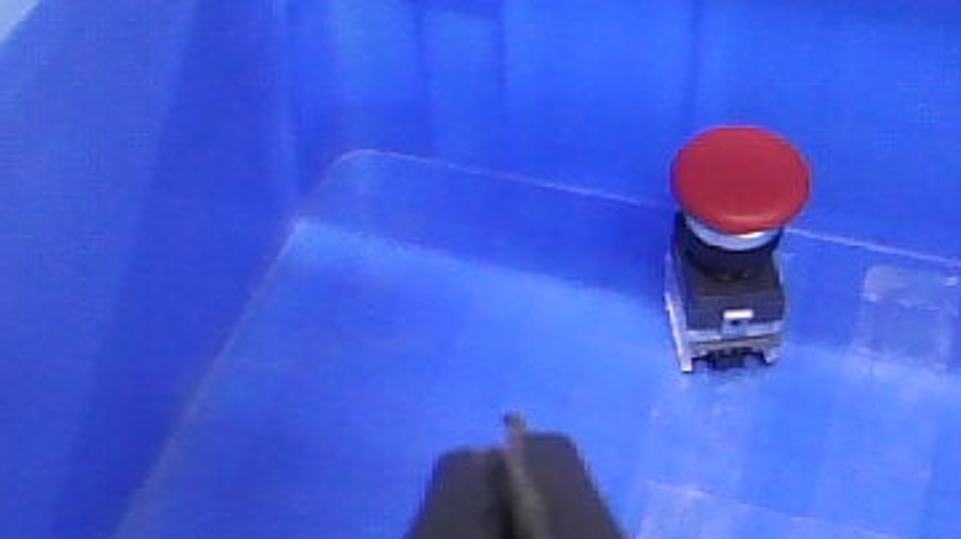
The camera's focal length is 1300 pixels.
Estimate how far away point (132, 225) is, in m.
0.34
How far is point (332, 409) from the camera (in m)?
0.39
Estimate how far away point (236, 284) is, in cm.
40.8
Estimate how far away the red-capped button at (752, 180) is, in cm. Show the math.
True size ≈ 3.7 cm
Endpoints: (671, 180), (810, 180)
Apparent size = 810 - 671 = 139 px
Distance from the camera = focal length * true size / apparent size = 1300 * 3.7 / 139 = 34.6 cm
